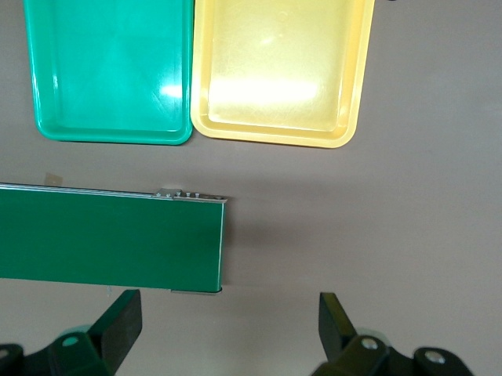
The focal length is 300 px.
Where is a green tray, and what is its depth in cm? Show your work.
Location: (110, 60)
Opposite edges: (31, 72), (190, 72)
Apparent size = 190 - 31 = 159 px
Physical size ≈ 24.8 cm
Distance from the camera = focal length · physical size / apparent size = 300 · 24.8 / 159 = 46.8 cm
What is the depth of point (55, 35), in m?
0.482
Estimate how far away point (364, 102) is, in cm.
50.1
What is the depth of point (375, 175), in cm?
52.5
